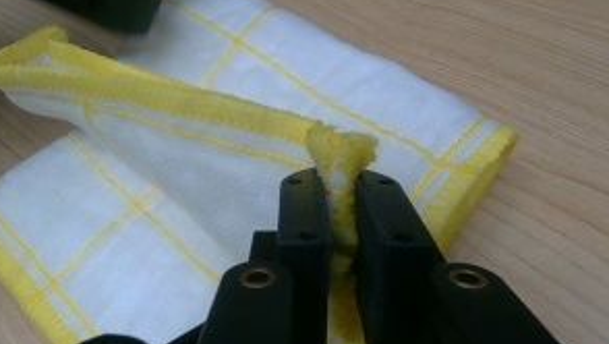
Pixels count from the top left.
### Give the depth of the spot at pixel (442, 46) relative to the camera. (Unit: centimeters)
Close to 19.7 centimeters.

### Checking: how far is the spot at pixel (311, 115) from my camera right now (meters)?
The spot at pixel (311, 115) sits about 0.125 meters away.

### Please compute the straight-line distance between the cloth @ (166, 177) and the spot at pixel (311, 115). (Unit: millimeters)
Just about 42 millimeters.

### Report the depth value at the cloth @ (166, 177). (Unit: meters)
That's 0.115 meters.

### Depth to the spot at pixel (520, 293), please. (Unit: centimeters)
It's 13.3 centimeters away.

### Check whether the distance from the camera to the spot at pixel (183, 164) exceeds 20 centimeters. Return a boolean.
False

